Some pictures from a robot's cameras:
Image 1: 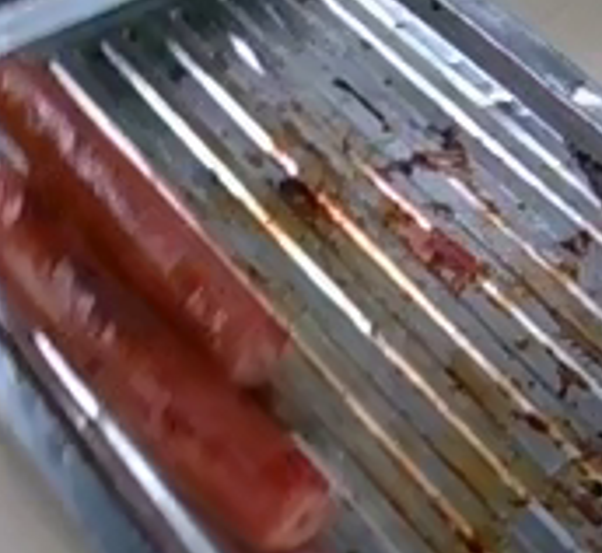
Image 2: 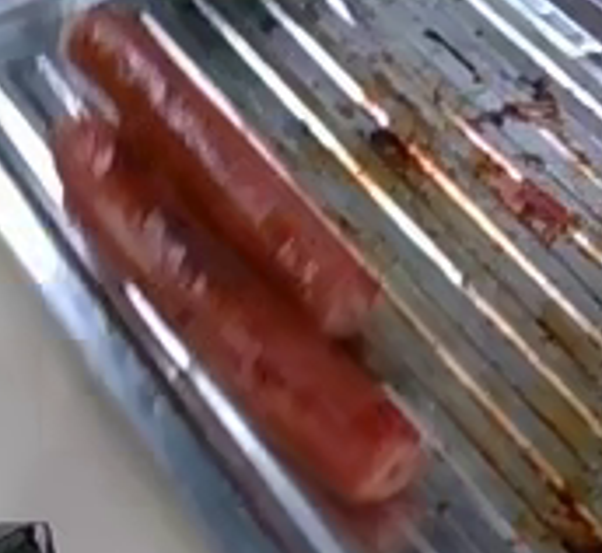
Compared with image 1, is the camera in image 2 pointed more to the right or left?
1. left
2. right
1.
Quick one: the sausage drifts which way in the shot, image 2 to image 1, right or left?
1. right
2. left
2.
